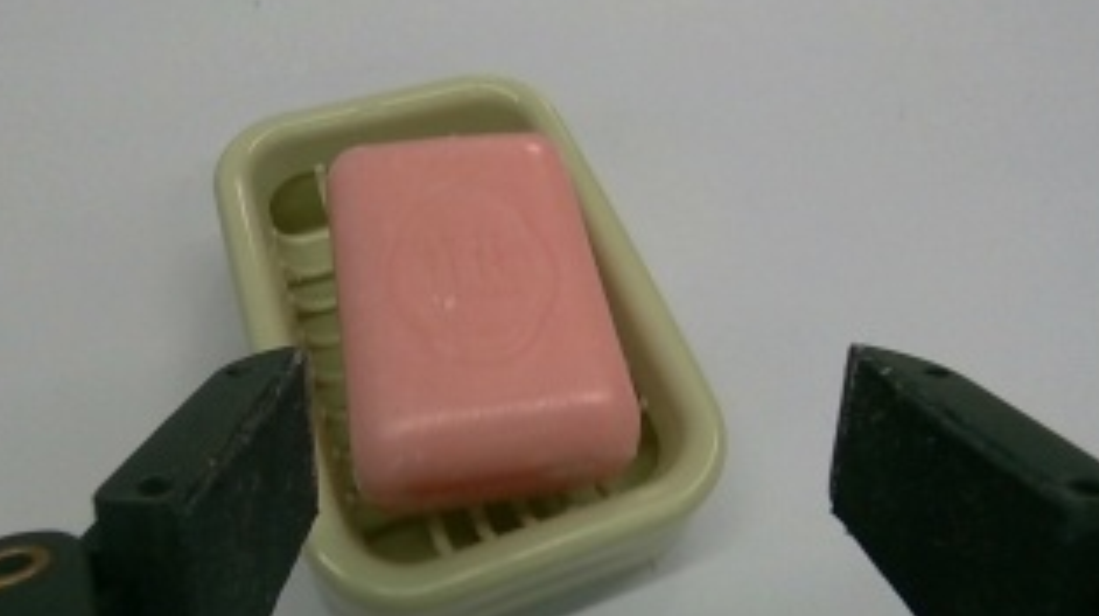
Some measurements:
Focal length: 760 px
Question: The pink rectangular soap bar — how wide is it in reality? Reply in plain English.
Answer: That'd be about 4.9 cm.

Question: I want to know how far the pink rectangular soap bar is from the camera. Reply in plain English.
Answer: Looks like 14.0 cm.

